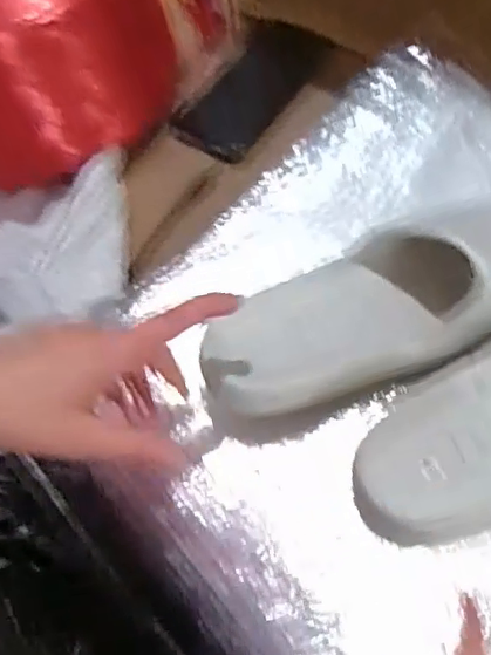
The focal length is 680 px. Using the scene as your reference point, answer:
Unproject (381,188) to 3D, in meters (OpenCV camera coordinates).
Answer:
(0.110, -0.106, 0.553)

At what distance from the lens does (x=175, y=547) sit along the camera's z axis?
1.391ft

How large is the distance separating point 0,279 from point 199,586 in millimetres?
297

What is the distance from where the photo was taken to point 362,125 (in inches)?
22.07

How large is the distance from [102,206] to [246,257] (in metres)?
0.132

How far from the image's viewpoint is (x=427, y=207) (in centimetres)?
54.8

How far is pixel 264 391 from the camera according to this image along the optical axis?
0.430 m

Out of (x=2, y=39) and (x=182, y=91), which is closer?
(x=2, y=39)

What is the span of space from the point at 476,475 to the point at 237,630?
0.175 metres

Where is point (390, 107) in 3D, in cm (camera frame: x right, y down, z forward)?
(11.9, -17.1, 56.6)

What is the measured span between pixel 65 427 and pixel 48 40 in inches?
12.60

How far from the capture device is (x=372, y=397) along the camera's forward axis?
439mm

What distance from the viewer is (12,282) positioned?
55.4 cm

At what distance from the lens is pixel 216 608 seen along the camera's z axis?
15.85 inches

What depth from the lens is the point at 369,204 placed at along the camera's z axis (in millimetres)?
550

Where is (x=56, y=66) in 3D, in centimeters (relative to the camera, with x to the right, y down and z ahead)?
(-13.8, -19.1, 56.3)

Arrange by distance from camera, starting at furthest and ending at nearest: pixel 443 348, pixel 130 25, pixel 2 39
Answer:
1. pixel 130 25
2. pixel 2 39
3. pixel 443 348

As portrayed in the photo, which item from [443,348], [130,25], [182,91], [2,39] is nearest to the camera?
[443,348]

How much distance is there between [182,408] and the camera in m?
0.465

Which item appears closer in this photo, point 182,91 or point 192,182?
point 192,182

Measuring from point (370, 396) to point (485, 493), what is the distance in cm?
9.6

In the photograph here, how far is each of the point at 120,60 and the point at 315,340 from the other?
1.048ft
